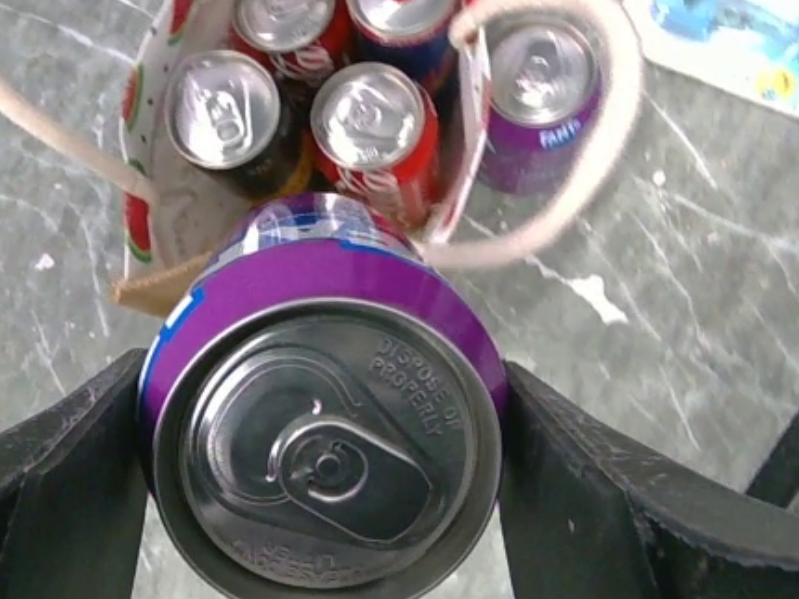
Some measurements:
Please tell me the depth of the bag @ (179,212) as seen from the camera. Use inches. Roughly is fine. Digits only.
15

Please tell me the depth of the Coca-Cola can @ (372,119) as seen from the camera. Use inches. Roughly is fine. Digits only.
14

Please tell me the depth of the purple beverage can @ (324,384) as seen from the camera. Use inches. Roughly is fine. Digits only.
4

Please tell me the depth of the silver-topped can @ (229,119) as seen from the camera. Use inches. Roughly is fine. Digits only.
13

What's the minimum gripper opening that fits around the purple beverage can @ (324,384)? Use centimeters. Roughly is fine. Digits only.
6

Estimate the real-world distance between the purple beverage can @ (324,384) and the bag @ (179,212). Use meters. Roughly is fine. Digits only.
0.29

